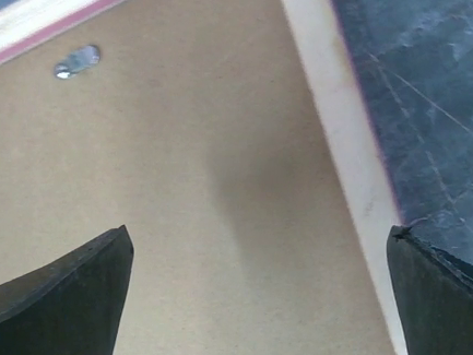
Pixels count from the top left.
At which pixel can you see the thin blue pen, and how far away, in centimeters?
This image doesn't seem to have a thin blue pen in it.
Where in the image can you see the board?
164,163
